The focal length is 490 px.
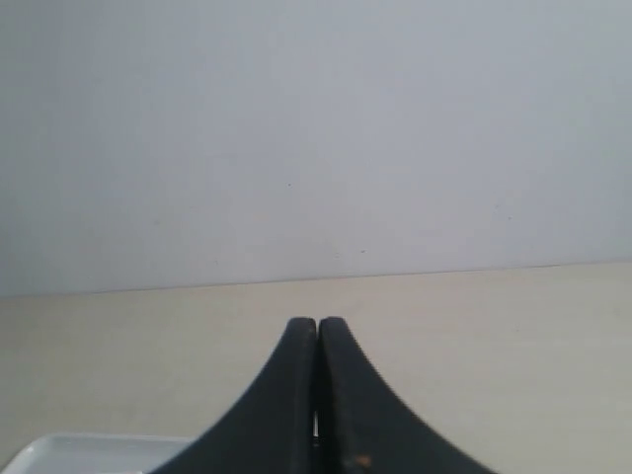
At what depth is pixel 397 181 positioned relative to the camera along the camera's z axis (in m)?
0.668

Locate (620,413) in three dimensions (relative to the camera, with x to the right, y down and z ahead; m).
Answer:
(0.284, 0.182, 0.455)

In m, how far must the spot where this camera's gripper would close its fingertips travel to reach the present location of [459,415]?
0.424

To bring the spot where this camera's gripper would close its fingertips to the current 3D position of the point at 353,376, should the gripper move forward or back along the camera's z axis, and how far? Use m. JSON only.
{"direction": "back", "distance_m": 0.033}

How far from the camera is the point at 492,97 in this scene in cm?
59.4

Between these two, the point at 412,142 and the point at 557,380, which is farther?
the point at 412,142

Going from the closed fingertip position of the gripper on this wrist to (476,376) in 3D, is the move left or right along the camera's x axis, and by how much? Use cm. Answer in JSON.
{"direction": "right", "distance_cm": 17.2}

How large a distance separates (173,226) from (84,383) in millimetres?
254

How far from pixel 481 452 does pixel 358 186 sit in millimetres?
361

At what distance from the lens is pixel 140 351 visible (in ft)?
2.238

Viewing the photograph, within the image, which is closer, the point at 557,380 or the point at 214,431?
the point at 214,431

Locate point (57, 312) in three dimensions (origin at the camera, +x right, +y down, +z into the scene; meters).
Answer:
(-0.432, 0.160, 0.825)

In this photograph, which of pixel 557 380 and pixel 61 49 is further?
pixel 61 49

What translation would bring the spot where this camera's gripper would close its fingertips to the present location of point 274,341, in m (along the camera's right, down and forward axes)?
(-0.056, 0.131, 0.527)

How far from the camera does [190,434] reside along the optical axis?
52.6cm

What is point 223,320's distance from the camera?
715 mm

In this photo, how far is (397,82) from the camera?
605mm

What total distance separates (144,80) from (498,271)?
0.562m

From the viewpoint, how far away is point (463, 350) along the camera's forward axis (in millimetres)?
569

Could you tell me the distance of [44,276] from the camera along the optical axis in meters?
0.875

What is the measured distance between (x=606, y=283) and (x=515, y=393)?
238 millimetres

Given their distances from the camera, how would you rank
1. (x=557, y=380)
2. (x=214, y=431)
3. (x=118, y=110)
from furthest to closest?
(x=118, y=110) > (x=557, y=380) > (x=214, y=431)

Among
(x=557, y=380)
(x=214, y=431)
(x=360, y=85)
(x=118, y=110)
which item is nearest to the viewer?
(x=214, y=431)

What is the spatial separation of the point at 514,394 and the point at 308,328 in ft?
1.529

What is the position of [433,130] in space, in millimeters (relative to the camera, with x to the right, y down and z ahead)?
(152, -111, 626)

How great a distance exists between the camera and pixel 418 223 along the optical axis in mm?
694

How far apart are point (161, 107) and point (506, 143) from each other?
46.2 centimetres
